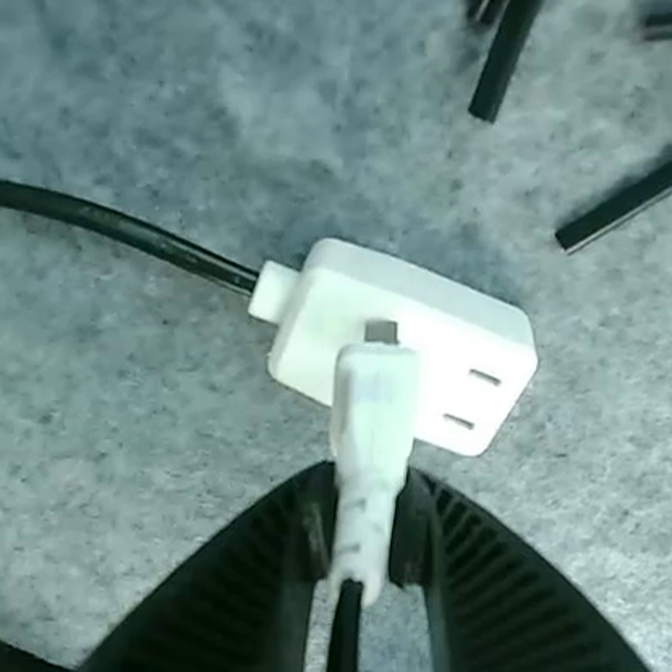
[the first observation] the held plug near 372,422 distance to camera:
0.11 m
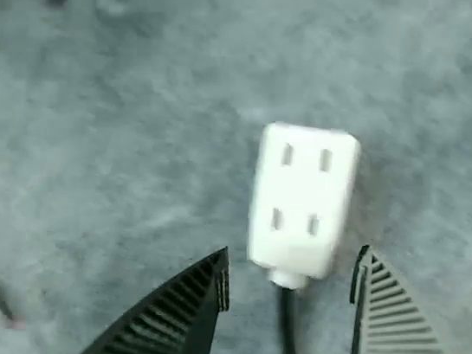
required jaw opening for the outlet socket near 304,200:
0.03 m
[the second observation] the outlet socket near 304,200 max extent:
0.05 m
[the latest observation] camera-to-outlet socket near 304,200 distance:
0.12 m
